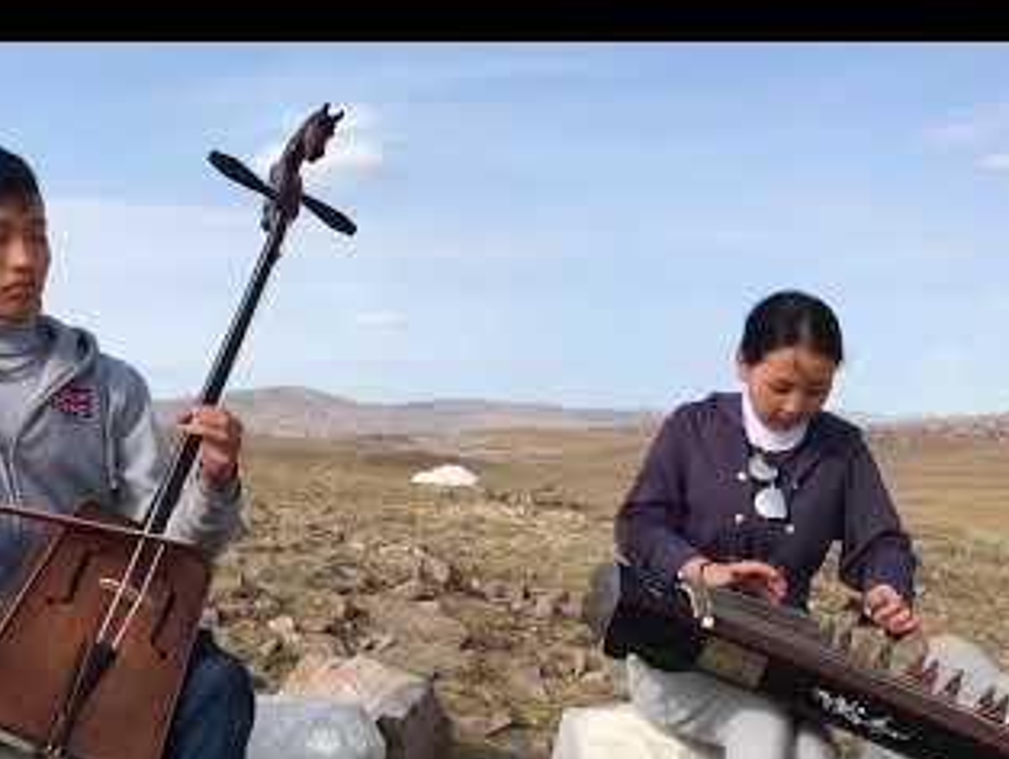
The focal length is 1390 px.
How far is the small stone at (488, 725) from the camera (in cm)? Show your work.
Edge pixels: (454, 727), (515, 719)
True span ≈ 21.9 cm
Apparent span = √((515 − 454)² + (727 − 719)²) = 62 px
Depth = focal length × true span ÷ apparent span = 1390 × 21.9 ÷ 62 = 491.0 cm
